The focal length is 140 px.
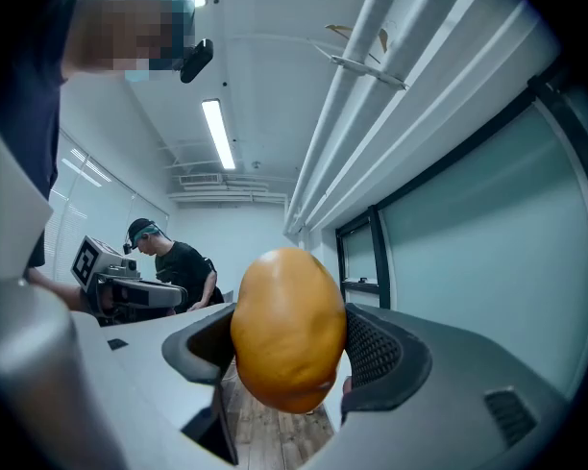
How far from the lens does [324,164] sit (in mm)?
1356

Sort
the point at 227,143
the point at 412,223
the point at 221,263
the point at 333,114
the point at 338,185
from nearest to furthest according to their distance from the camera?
the point at 333,114
the point at 412,223
the point at 338,185
the point at 227,143
the point at 221,263

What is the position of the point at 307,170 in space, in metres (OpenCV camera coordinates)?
(0.126, -0.584, 1.246)

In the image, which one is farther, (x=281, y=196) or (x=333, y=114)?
(x=281, y=196)

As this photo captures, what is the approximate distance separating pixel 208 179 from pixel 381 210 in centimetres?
318.3

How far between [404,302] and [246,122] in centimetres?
311.2

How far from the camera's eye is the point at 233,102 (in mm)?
1527

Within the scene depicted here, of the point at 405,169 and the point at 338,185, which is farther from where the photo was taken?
the point at 338,185

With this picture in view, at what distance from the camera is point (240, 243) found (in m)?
3.233

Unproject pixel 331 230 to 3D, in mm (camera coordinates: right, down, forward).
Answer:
(650, -82, 2441)

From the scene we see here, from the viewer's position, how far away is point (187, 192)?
2837mm

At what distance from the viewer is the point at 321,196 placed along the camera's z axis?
168.9cm

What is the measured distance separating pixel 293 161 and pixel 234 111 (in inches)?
59.08

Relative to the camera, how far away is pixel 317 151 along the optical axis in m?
1.010

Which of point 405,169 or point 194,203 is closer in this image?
point 405,169

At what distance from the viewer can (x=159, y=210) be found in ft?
8.401

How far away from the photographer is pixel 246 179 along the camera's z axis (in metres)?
3.181

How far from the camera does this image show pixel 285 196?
314.9cm

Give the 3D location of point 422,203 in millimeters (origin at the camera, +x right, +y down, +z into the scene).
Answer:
(1051, -255, 947)

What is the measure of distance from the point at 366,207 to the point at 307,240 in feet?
5.525

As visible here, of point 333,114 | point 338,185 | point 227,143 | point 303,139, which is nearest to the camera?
point 333,114

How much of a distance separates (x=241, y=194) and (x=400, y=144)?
2.974 metres

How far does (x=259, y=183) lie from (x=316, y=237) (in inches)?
70.62
